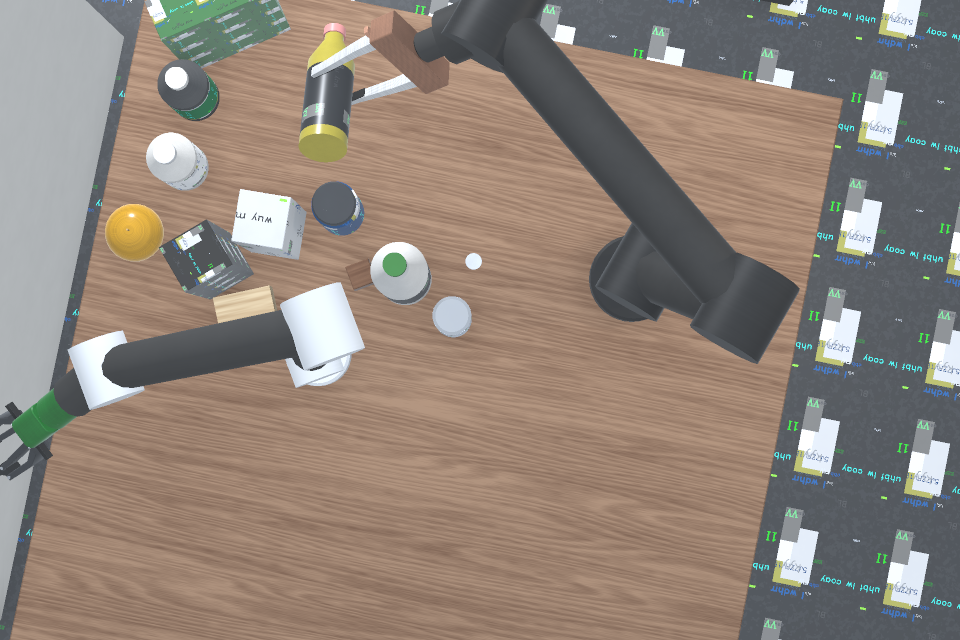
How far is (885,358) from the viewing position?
3028 millimetres

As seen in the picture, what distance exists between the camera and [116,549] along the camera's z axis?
2252 mm

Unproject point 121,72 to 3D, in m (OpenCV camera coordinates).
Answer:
(-0.698, -0.482, 3.046)

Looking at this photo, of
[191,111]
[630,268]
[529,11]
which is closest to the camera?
[529,11]

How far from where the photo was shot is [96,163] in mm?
3033

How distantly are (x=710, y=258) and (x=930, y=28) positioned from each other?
1423 mm

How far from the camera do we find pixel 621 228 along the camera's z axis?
2269mm

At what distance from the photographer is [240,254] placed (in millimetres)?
2236

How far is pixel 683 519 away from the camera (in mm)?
2255

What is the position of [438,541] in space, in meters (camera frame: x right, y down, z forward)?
(-0.060, 0.319, 2.253)

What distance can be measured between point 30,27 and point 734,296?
127.5cm

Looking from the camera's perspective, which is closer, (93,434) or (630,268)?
(630,268)

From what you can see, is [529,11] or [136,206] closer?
[529,11]

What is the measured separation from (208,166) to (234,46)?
17.7 centimetres

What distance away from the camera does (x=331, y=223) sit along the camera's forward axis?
2.132m

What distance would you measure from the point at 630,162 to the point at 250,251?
640 millimetres

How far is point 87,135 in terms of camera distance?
9.619ft
